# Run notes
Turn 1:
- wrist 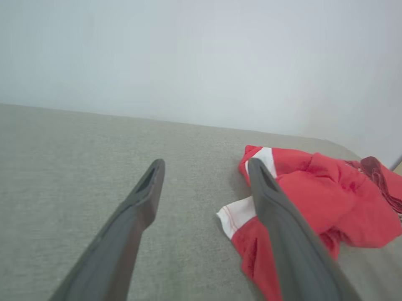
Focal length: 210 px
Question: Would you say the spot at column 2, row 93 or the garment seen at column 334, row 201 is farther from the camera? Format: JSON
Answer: {"value": "spot at column 2, row 93"}

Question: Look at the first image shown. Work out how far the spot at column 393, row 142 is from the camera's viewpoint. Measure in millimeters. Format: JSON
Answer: {"value_mm": 1007}

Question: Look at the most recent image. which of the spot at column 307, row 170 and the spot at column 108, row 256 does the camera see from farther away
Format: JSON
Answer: {"value": "spot at column 307, row 170"}

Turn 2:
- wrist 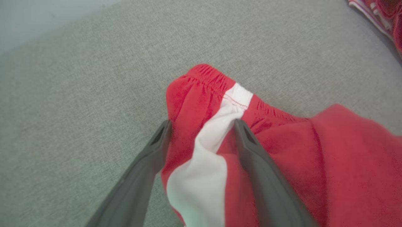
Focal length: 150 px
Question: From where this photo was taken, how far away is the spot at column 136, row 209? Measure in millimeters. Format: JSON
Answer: {"value_mm": 61}

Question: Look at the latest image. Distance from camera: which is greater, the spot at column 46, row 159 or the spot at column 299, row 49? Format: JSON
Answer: {"value": "spot at column 299, row 49"}

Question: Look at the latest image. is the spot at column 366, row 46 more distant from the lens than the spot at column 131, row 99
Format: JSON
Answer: {"value": true}

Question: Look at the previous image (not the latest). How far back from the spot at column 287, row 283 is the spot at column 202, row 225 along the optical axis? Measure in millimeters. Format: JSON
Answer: {"value_mm": 147}

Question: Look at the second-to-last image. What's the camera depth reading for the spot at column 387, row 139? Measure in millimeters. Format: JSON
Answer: {"value_mm": 971}

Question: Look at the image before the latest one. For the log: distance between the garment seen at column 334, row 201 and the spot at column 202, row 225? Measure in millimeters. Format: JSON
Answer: {"value_mm": 126}

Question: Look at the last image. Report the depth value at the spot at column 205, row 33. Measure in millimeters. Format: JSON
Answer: {"value_mm": 166}

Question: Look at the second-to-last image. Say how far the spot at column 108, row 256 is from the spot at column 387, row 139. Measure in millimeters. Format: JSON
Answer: {"value_mm": 1328}

